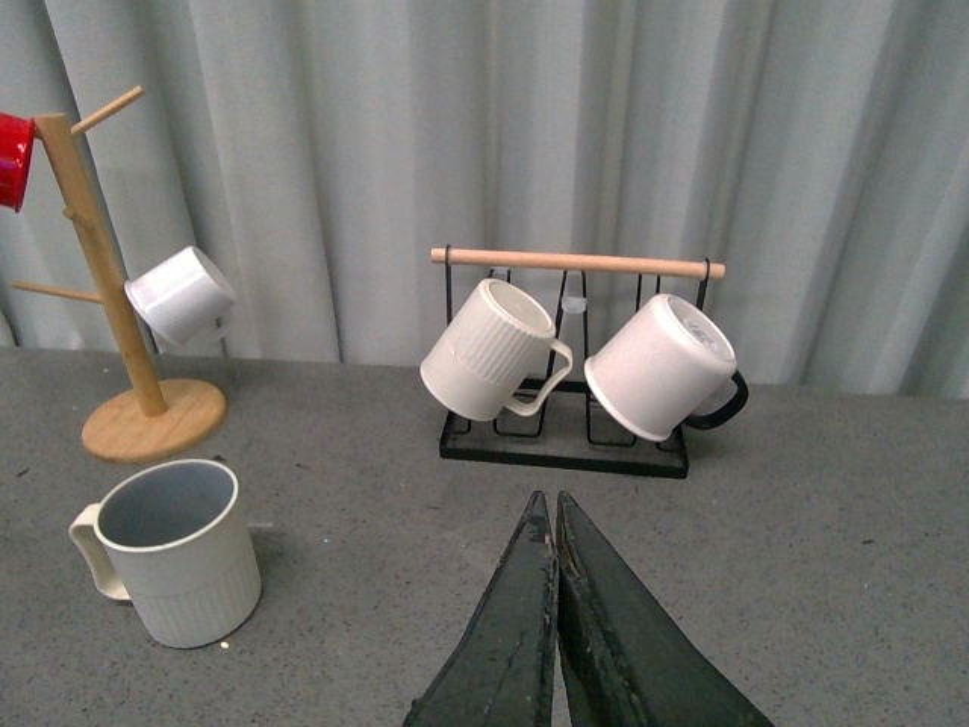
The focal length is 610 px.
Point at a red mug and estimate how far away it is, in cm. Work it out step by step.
Location: (15, 129)
Opposite edges: (17, 118), (17, 209)
Span in the image = 209 - 118 = 91 px
Physical span ≈ 6.4 cm
Depth = focal length * physical span / span in the image = 610 * 6.4 / 91 = 42.9 cm
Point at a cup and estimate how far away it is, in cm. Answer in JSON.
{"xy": [190, 582], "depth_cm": 35.5}
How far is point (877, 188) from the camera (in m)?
0.600
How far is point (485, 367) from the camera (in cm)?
48.4
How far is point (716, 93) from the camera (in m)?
0.538
